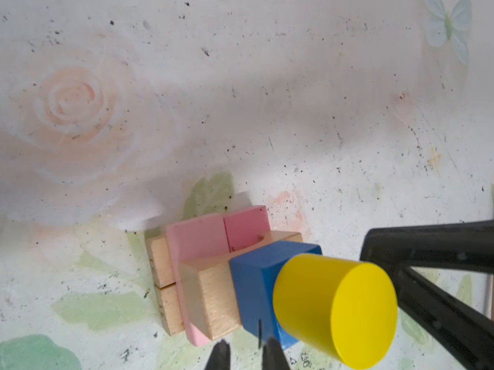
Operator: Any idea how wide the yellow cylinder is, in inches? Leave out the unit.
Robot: 1.1
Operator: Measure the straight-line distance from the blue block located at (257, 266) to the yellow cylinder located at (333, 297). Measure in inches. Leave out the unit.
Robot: 1.4
